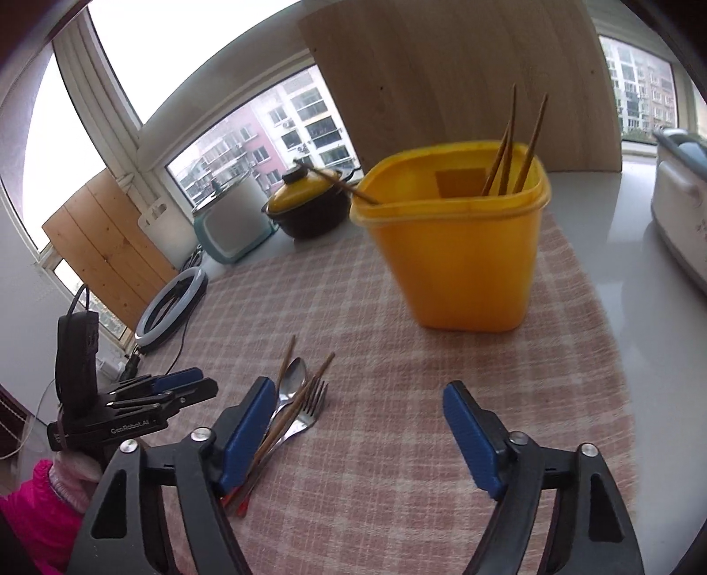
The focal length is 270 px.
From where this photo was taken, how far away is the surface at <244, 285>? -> Somewhere near 47.8 cm.
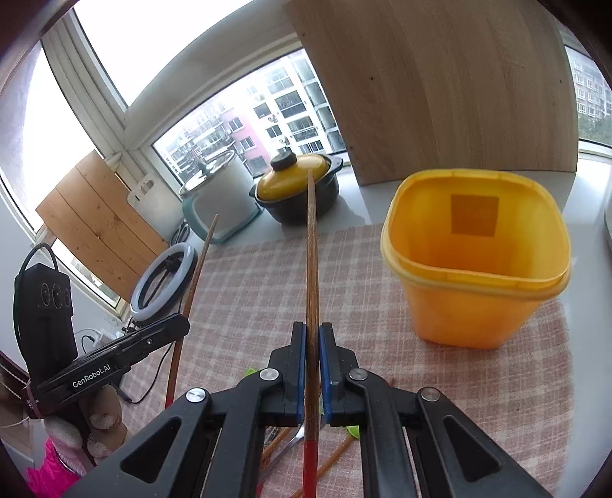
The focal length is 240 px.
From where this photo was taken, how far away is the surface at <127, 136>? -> Somewhere near 49.5 cm.
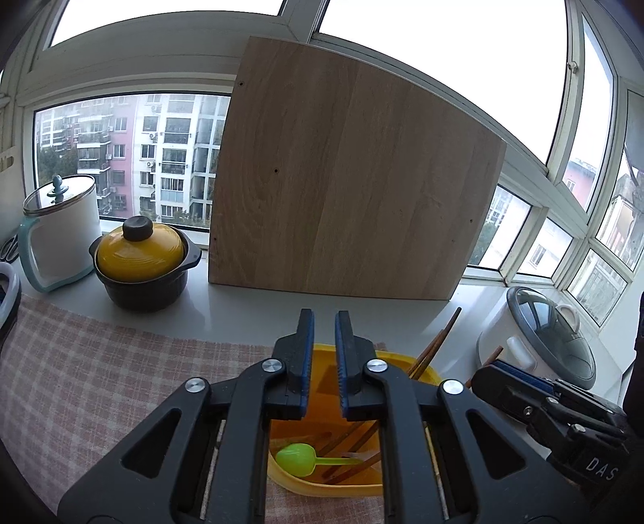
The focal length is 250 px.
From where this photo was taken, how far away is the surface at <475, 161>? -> Somewhere near 41.3 cm.
